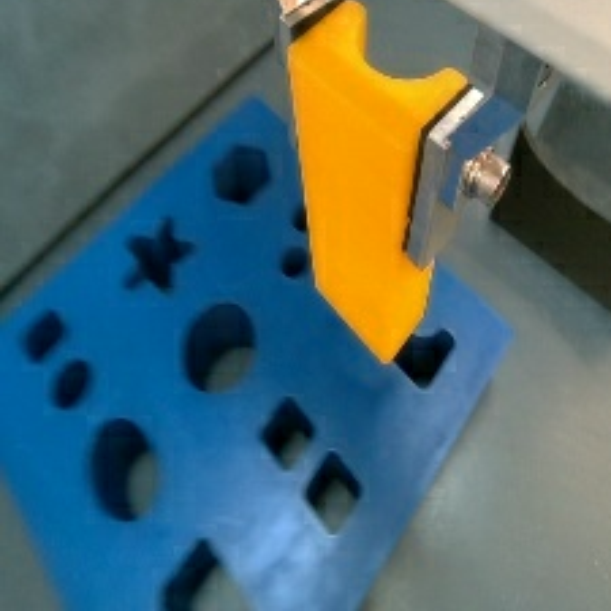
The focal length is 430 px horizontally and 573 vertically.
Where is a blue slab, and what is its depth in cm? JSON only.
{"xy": [112, 362], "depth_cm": 23.9}
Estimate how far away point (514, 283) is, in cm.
31.0
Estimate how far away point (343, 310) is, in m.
0.186
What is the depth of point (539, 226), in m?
0.303
